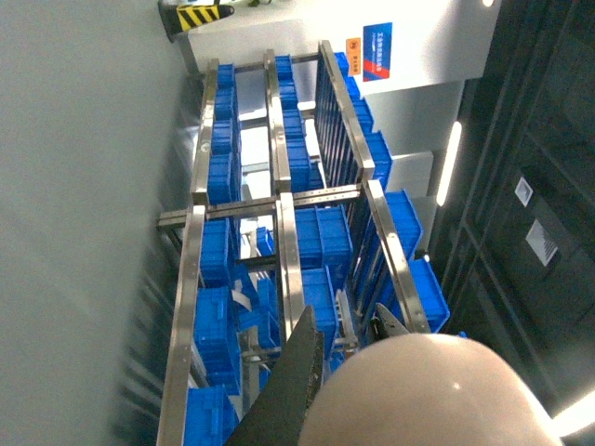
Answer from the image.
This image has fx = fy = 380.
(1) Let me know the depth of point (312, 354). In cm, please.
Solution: 9.0 centimeters.
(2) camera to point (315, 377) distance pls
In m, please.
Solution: 0.089 meters.
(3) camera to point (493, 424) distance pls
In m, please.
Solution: 0.064 meters.
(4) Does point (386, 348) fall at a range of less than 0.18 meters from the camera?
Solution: Yes.
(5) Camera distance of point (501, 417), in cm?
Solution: 6.5 centimeters.
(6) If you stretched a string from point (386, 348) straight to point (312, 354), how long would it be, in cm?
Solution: 1.8 centimeters.
